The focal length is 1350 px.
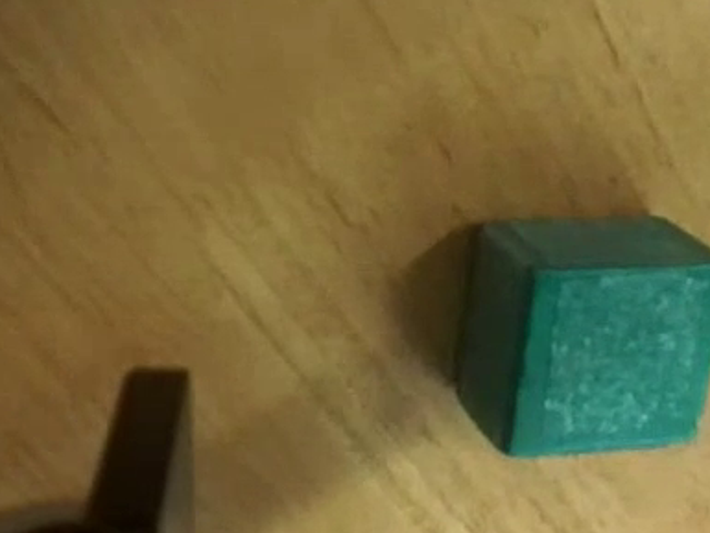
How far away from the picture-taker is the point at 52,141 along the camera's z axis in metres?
0.198

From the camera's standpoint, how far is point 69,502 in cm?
21.4

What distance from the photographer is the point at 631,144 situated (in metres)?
0.225

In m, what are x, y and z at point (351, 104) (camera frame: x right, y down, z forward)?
(-0.001, -0.025, 0.210)

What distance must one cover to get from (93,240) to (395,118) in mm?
50

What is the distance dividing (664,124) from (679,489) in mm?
70

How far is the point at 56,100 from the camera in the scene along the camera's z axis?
197mm

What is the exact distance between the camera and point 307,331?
21.9 centimetres

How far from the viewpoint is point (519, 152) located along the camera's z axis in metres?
0.220

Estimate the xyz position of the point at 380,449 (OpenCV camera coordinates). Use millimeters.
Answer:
(4, 31, 230)

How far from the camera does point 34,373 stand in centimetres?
20.8

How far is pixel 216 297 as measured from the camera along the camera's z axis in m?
0.213

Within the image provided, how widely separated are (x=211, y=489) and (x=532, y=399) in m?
0.056

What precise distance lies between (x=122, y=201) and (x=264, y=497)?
0.057 metres

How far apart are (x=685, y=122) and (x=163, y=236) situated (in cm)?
8.8

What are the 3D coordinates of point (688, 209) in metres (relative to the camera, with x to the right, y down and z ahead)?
(0.057, -0.010, 0.232)

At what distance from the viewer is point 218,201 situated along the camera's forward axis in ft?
0.684
